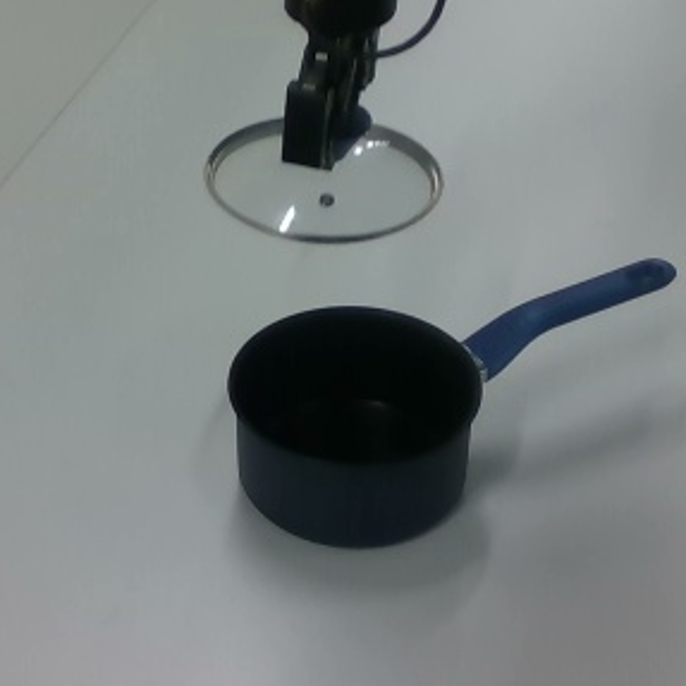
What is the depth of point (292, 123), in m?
0.950
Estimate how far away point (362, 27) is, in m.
0.928
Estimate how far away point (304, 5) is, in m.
0.929
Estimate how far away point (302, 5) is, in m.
0.931
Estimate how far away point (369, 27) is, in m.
0.930
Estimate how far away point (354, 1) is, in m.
0.915
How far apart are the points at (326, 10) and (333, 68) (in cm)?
3.9
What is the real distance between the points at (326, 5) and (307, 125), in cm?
7.8
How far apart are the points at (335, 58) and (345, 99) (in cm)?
3.6
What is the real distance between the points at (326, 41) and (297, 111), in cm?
4.8
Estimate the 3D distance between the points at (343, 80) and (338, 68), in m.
0.016
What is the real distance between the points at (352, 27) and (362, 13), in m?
0.011
